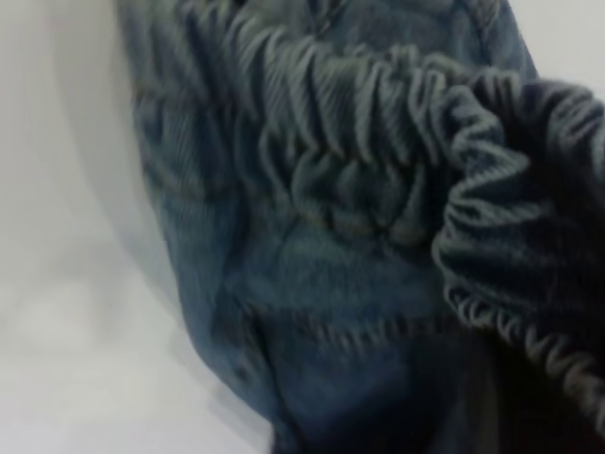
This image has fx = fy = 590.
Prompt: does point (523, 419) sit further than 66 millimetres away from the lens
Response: yes

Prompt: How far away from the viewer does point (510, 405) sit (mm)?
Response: 95

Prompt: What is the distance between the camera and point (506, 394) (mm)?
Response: 98

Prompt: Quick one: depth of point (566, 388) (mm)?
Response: 104

